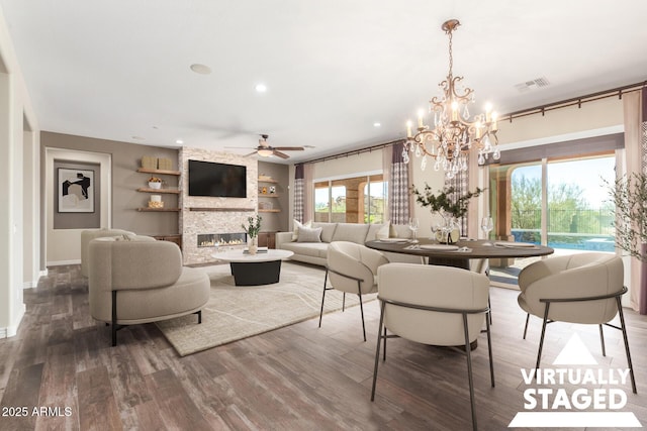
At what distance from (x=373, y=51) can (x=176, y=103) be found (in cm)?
278

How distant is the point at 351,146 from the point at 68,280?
221 inches

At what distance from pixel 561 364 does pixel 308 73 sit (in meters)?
3.29

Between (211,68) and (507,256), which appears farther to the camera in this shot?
(211,68)

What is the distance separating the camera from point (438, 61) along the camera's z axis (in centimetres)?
288

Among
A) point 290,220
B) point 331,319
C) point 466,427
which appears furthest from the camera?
point 290,220

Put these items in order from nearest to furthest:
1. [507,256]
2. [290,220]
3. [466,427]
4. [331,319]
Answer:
[466,427] < [507,256] < [331,319] < [290,220]

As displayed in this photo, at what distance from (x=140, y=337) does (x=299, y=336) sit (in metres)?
1.34

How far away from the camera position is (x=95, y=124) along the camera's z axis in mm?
5012

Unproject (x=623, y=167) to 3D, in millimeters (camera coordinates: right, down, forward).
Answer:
(3593, -582, 3604)

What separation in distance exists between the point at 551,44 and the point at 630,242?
2.41 m

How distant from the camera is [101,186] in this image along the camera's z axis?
21.6 ft

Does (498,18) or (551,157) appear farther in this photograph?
(551,157)

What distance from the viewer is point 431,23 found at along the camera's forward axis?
232 centimetres

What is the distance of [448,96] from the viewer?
9.02ft

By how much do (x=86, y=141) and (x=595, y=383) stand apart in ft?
25.7

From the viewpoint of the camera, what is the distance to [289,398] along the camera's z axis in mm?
1695

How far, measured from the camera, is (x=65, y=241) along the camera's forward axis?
6191mm

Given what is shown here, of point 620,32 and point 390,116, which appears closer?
point 620,32

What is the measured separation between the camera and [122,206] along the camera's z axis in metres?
6.29

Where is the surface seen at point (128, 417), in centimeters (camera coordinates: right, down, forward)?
(-98, 102, 152)

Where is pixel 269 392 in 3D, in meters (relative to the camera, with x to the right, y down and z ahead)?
(-0.32, 1.03, 1.75)

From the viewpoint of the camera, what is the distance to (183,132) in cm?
552
